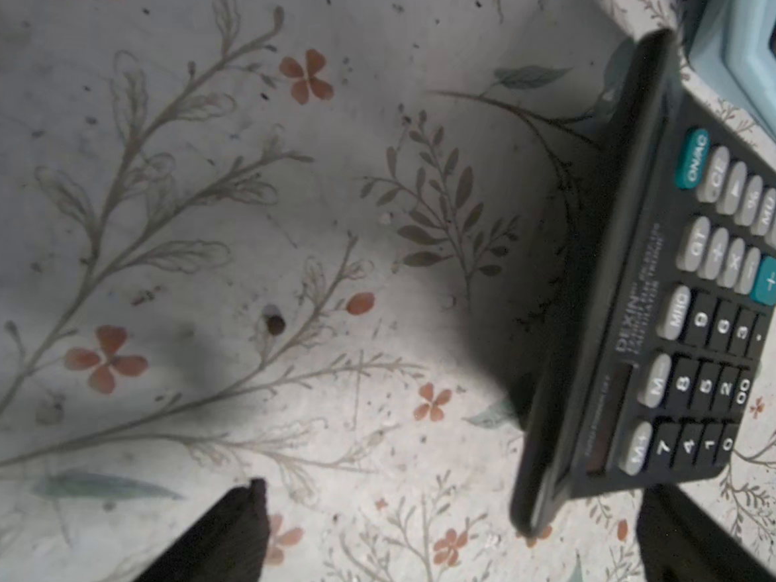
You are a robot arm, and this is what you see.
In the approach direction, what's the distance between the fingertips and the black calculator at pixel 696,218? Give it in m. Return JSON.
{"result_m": 0.069}
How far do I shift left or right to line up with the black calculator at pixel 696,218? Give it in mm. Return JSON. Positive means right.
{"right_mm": 80}
